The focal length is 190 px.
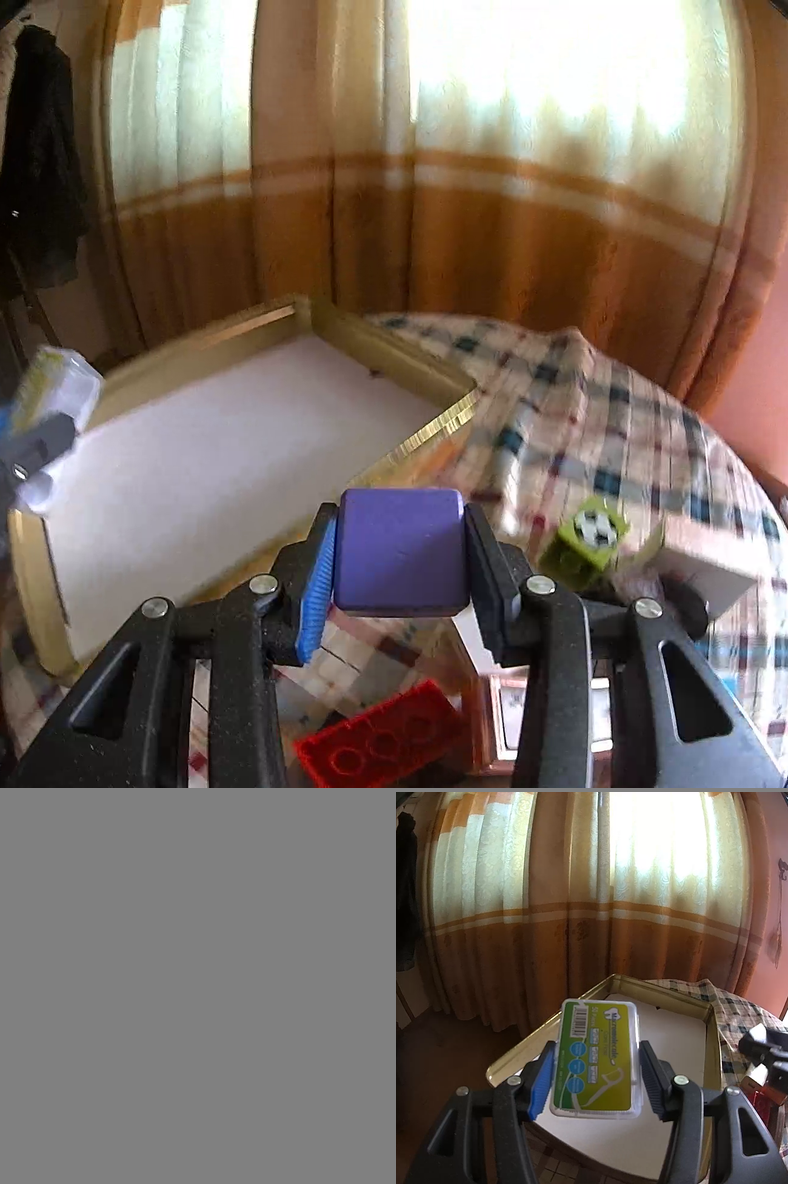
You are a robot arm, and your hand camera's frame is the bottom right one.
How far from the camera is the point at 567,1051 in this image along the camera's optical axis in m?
0.102

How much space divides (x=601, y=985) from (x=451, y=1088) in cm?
102.6

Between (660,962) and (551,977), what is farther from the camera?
(551,977)

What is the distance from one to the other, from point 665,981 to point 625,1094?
40.0 cm

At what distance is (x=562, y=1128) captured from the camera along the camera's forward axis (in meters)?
0.131

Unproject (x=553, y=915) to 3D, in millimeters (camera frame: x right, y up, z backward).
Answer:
(-143, 269, -636)

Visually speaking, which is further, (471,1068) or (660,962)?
(471,1068)

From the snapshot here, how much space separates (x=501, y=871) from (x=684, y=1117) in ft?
3.203

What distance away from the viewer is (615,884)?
1.895 ft

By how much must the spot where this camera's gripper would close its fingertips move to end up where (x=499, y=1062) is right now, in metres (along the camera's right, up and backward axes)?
(-0.090, -0.026, -0.016)

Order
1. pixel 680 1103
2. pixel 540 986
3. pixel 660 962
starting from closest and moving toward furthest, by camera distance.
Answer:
pixel 680 1103
pixel 660 962
pixel 540 986

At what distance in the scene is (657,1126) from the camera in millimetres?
133

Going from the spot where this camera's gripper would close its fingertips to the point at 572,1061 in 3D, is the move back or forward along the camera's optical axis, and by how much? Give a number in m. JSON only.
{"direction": "back", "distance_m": 0.030}

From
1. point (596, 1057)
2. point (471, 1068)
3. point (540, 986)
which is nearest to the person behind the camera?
point (596, 1057)

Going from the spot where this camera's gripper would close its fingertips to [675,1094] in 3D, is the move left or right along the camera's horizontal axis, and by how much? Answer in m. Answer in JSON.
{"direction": "right", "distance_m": 0.034}

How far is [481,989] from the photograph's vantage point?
0.953 metres

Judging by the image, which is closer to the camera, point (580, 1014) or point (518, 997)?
point (580, 1014)

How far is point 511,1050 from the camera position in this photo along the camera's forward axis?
15.8 cm

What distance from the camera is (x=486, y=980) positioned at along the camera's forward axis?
886 millimetres

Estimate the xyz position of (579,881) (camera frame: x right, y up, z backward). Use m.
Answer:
(-0.051, 0.407, -0.623)

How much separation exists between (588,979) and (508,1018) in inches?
23.97

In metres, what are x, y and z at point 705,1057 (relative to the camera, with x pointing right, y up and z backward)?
(0.159, -0.094, -0.209)

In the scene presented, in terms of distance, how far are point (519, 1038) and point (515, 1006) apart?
256 millimetres

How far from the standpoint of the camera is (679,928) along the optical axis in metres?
0.604

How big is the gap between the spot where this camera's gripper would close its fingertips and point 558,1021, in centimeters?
10.0

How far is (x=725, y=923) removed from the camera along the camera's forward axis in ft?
1.808

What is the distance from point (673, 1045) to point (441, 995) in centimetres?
153.4
